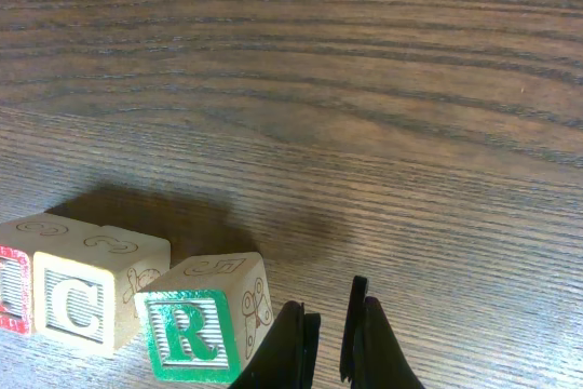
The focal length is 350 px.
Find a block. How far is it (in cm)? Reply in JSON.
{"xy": [205, 311], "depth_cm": 9.9}
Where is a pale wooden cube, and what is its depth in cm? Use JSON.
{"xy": [3, 243], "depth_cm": 11.1}
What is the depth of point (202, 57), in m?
0.115
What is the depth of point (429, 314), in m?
0.117
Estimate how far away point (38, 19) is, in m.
0.125
